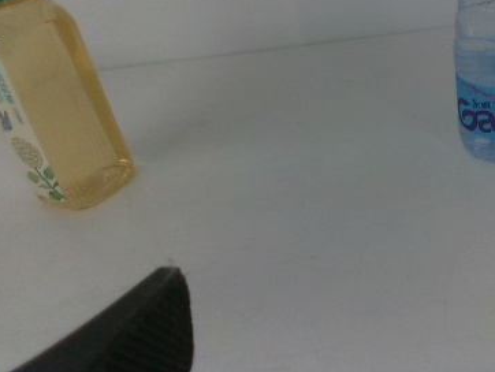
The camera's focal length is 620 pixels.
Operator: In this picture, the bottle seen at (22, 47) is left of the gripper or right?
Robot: Left, judging by the image.
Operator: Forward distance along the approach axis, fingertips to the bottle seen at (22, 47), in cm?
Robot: The bottle seen at (22, 47) is 27.0 centimeters ahead.
